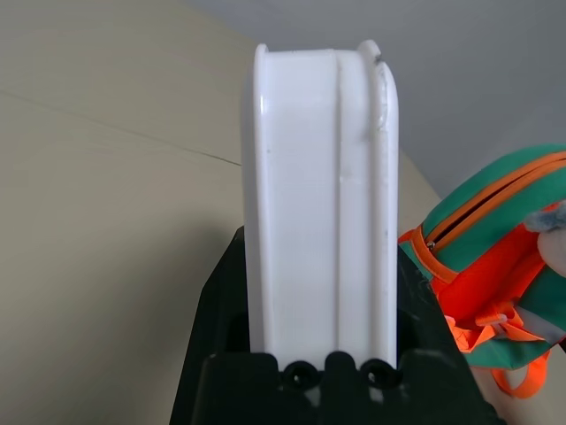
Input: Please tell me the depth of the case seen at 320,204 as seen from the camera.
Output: ~64mm.
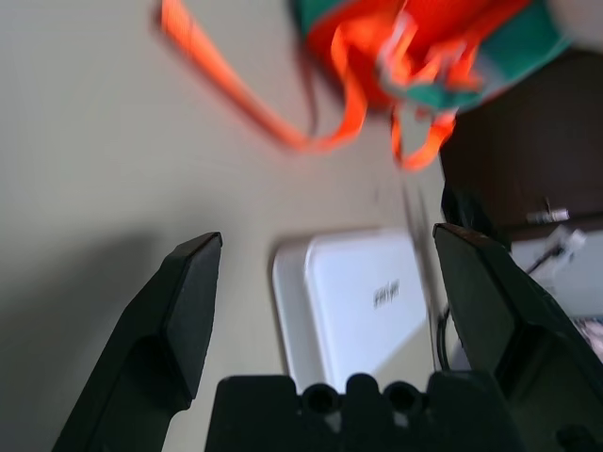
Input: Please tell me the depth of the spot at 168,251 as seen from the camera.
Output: ~162mm.
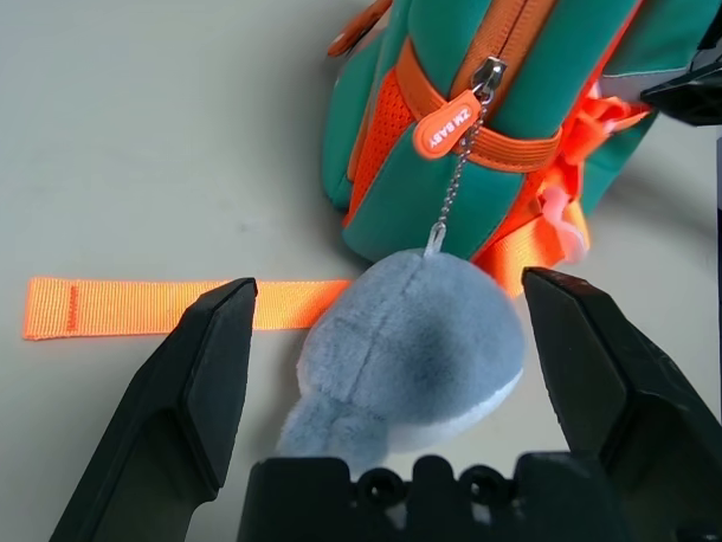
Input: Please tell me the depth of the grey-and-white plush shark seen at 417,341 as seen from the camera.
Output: ~170mm.
